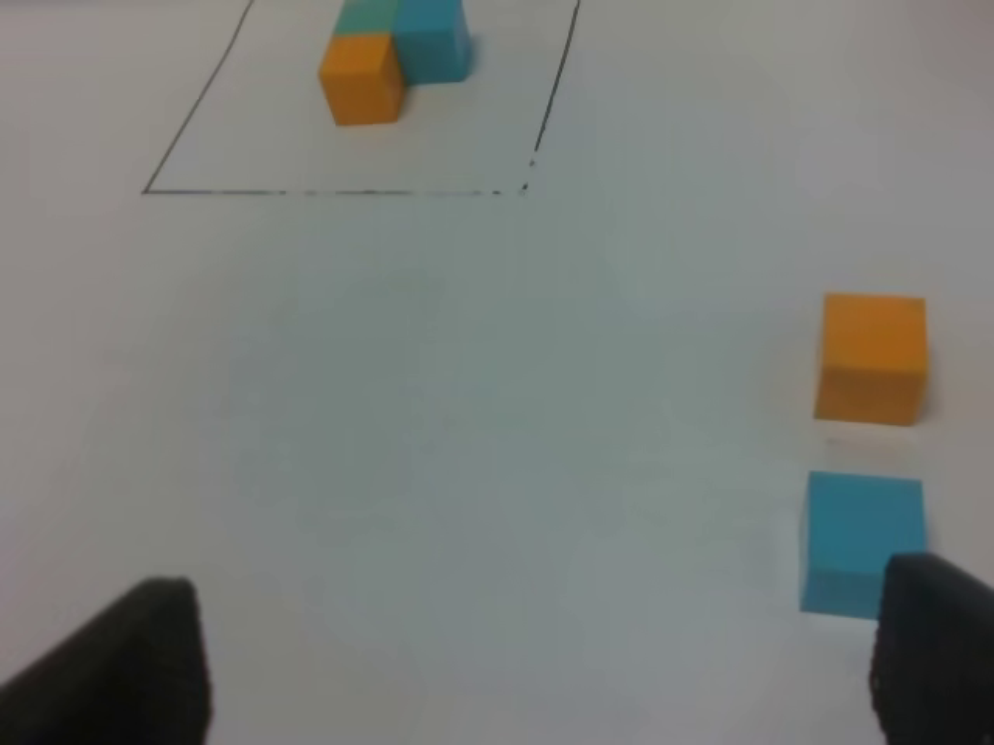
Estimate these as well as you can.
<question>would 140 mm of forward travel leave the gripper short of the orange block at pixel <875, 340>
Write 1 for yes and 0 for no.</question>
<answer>1</answer>
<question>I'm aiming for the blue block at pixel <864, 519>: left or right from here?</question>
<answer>right</answer>
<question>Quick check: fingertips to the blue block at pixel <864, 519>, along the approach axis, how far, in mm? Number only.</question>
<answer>186</answer>
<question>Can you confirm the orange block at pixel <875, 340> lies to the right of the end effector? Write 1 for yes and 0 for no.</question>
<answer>1</answer>
